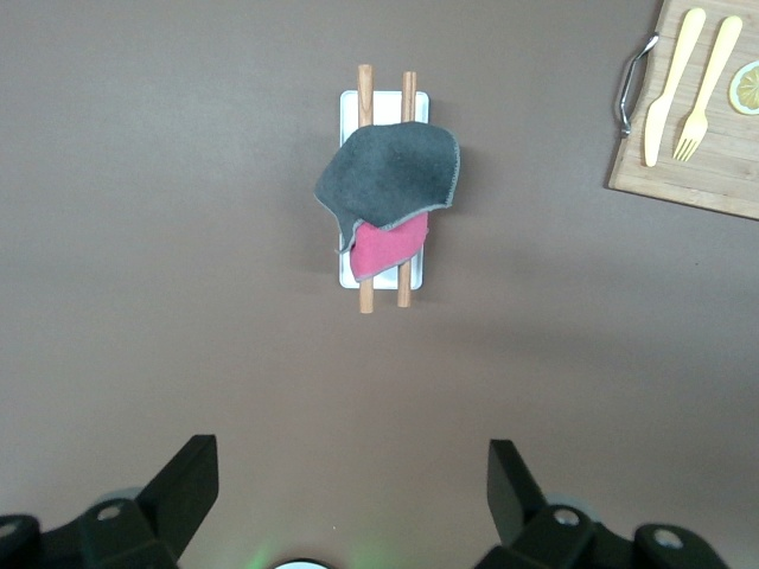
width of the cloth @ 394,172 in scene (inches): 3.8
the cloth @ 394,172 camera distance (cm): 44.3
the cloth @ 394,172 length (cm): 14.8
